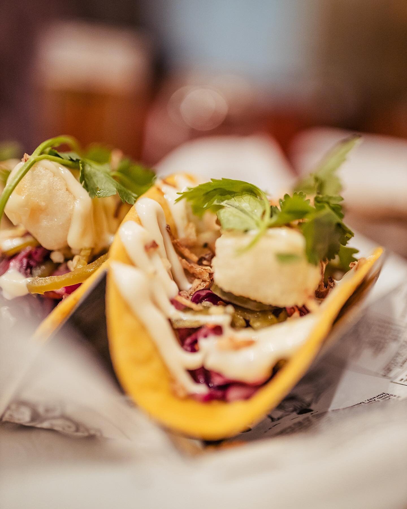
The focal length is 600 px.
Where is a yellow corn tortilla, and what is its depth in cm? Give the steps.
Position in the image: (157, 376)
Edges: (112, 358), (312, 360)
Size in pixels = √((312 − 112)² + (360 − 358)²) = 200 px
True size ≈ 4.9 cm
Distance = focal length × true size ÷ size in pixels = 600 × 4.9 ÷ 200 = 14.7 cm
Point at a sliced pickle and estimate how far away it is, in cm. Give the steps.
Position in the image: (64, 278)
Edges: (29, 290), (106, 259)
Size in pixels = √((106 − 29)² + (290 − 259)²) = 83 px
True size ≈ 2.5 cm
Distance = focal length × true size ÷ size in pixels = 600 × 2.5 ÷ 83 = 18.1 cm
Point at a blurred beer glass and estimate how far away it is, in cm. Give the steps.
Position in the image: (93, 83)
Edges: (66, 21), (128, 153)
Size in pixels = √((128 − 66)² + (153 − 21)²) = 146 px
True size ≈ 13.2 cm
Distance = focal length × true size ÷ size in pixels = 600 × 13.2 ÷ 146 = 54.2 cm
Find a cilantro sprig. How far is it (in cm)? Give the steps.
Position in the image: (289, 208)
Edges: (178, 200), (343, 214)
Size in pixels = √((343 − 178)² + (214 − 200)²) = 166 px
True size ≈ 4.5 cm
Distance = focal length × true size ÷ size in pixels = 600 × 4.5 ÷ 166 = 16.3 cm
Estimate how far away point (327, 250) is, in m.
0.162
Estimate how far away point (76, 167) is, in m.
0.184
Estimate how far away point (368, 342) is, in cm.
19.9
